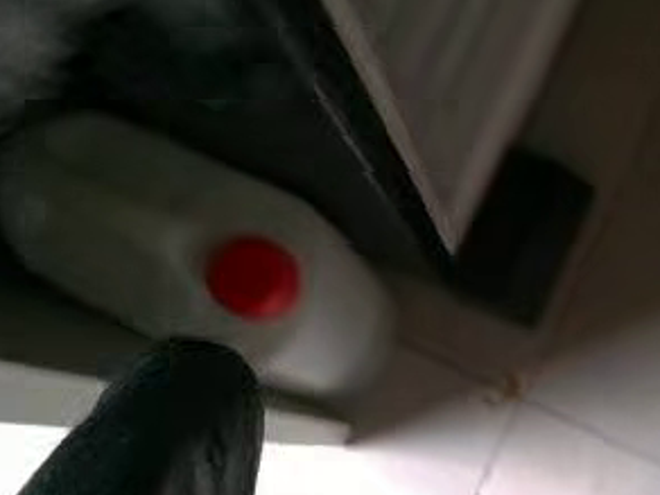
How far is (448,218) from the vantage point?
0.586 meters

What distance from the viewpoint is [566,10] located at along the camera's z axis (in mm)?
642

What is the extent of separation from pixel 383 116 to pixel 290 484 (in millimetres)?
376

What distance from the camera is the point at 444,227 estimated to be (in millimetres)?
582

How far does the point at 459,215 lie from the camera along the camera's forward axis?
608 millimetres

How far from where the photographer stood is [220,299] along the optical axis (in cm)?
46.2

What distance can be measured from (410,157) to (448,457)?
0.272 meters

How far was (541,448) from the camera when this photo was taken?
63.1 cm

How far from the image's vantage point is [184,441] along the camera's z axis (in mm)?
76

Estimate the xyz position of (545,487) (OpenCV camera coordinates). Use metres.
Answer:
(0.150, 0.168, 0.625)

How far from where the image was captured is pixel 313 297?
0.498 m

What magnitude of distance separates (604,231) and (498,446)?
171 mm

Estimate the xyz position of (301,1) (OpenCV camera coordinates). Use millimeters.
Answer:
(-7, -68, 273)

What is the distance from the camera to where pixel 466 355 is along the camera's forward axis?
0.657 meters

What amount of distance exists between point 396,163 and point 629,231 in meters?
0.277

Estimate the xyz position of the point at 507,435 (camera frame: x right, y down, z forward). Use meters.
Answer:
(0.124, 0.134, 0.639)
